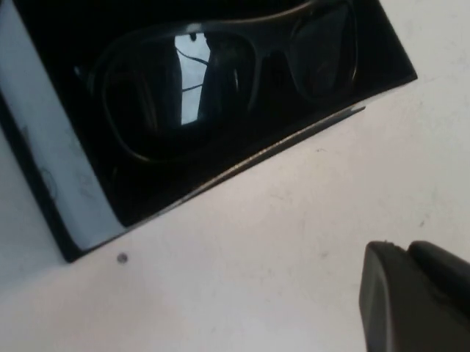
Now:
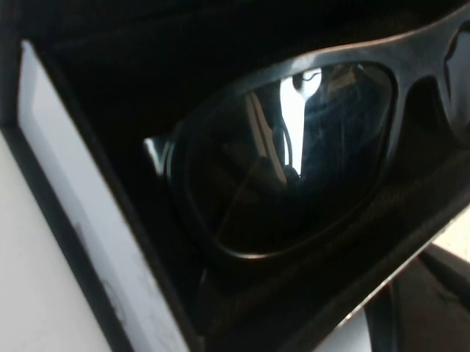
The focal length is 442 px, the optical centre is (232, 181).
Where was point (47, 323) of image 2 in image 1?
out of view
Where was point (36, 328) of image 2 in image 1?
out of view
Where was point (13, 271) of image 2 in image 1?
out of view
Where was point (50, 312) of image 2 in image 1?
out of view
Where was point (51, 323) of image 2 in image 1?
out of view
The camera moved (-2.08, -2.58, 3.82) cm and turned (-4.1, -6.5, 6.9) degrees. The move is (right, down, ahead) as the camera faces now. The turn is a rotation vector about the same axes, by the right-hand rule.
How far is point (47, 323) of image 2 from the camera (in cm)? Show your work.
Match in image 1: out of view, so can't triangulate
Estimated depth: about 11.8 cm
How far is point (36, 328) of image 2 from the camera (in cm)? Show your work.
Match in image 1: out of view, so can't triangulate
Estimated depth: about 11.6 cm
